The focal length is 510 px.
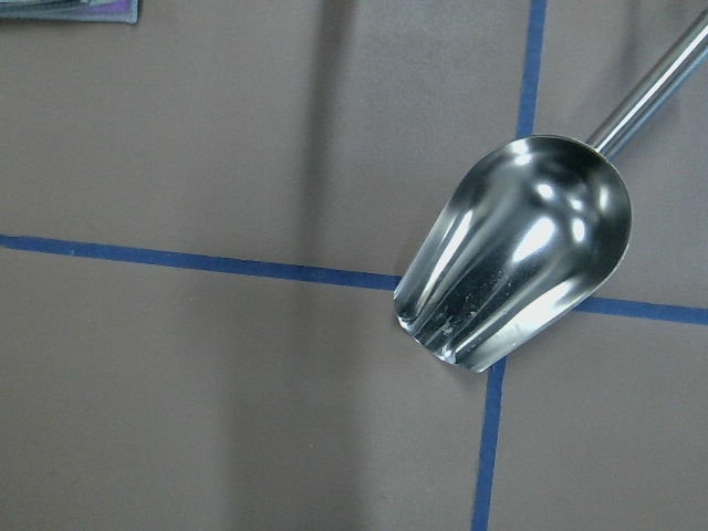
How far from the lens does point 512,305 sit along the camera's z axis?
0.998 ft

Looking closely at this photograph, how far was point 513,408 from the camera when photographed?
323 mm

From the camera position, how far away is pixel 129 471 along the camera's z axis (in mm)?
341

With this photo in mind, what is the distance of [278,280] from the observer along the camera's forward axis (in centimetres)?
33.4

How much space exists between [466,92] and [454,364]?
6.82 inches

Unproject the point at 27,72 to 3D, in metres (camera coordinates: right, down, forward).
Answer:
(-0.224, -0.131, 0.348)

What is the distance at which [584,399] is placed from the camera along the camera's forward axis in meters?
0.320

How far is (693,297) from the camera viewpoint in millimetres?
315

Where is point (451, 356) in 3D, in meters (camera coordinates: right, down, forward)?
(0.060, 0.058, 0.317)

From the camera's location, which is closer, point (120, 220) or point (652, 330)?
point (652, 330)

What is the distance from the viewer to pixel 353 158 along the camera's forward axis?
331 millimetres

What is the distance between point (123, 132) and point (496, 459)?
324mm

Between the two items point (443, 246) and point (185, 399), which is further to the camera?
point (185, 399)

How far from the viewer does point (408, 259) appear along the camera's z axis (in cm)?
32.9

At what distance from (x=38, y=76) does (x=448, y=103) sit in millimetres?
278

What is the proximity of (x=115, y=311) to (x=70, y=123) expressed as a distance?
0.430 feet

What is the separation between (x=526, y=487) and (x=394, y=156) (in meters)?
0.226

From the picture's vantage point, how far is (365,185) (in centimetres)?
33.0

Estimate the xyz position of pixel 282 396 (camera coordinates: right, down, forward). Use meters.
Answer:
(-0.047, 0.087, 0.334)

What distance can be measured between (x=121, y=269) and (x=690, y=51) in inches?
14.14

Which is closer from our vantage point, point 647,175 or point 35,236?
point 647,175
